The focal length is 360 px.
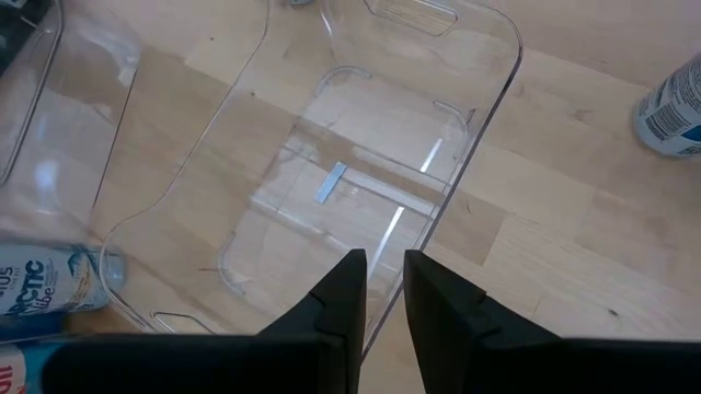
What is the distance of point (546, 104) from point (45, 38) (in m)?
0.550

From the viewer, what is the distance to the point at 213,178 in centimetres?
33.2

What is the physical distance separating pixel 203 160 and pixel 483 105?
0.262m

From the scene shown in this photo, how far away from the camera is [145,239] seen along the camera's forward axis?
331mm

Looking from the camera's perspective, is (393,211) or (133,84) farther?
(133,84)

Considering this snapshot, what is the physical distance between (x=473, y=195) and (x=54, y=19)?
1.705 ft

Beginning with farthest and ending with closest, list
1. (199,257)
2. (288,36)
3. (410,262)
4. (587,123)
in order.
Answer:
(288,36), (199,257), (587,123), (410,262)

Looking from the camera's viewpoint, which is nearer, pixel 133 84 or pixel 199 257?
pixel 199 257

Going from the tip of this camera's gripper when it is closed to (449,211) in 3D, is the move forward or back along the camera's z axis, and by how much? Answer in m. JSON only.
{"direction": "forward", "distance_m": 0.178}

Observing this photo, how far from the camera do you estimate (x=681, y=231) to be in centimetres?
25.5

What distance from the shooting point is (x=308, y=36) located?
349 millimetres

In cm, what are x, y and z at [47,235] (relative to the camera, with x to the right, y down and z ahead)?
(-30.5, 3.7, 35.1)

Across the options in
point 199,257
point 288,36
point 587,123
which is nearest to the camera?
point 587,123

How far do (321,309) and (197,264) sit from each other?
0.285 m

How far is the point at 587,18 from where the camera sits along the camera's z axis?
0.992 ft

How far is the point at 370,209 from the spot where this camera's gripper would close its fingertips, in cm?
19.0

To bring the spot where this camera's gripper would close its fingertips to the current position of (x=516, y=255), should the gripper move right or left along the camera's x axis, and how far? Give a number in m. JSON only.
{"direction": "right", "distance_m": 0.116}

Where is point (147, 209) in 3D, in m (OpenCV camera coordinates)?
(-0.196, 0.010, 0.338)

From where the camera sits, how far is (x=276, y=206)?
12.39 inches

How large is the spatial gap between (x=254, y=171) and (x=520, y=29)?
27.1cm

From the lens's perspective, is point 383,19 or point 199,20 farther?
point 199,20

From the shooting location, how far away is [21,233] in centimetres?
35.8

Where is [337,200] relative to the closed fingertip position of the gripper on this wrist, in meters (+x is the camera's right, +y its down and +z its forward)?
(-0.023, -0.017, 0.197)

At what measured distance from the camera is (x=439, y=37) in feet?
1.061

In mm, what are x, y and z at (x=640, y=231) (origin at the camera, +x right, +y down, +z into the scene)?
(214, 24, 260)

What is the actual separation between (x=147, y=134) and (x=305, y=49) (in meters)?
0.181

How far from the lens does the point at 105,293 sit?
0.310 m
